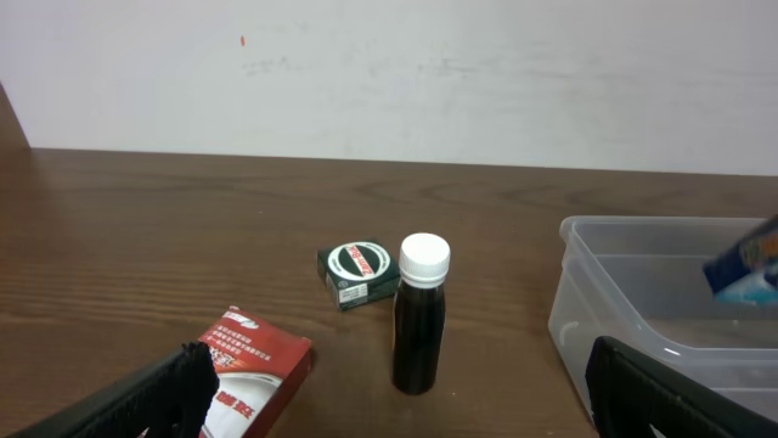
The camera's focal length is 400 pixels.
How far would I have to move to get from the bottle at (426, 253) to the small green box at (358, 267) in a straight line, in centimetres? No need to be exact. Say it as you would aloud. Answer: Thirteen centimetres
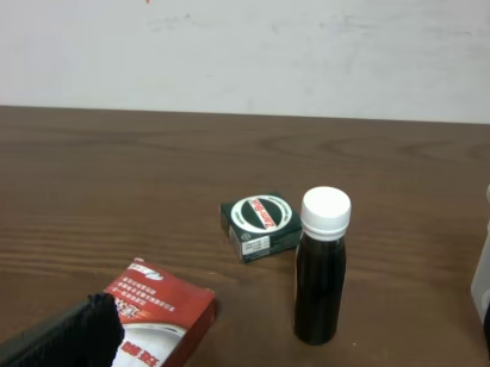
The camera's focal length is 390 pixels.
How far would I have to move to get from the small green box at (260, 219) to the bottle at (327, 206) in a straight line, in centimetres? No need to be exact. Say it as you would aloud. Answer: Thirteen centimetres
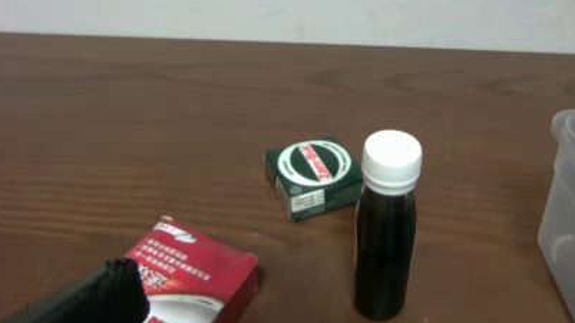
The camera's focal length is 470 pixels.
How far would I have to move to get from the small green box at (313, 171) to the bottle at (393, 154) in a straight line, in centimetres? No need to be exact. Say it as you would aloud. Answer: Thirteen centimetres
